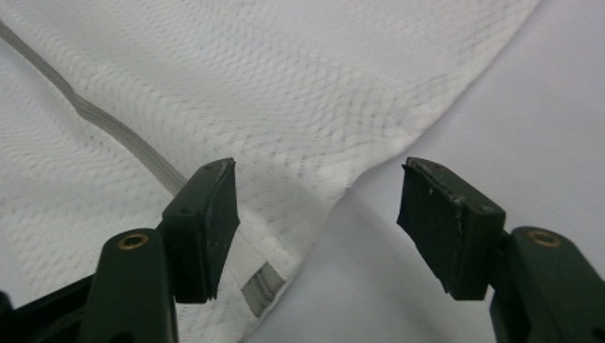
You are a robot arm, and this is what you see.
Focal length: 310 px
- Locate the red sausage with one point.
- I can't tell, because I don't see any red sausage.
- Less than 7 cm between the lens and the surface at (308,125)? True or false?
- false
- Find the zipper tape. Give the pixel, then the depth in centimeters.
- (117,132), 17.2 cm
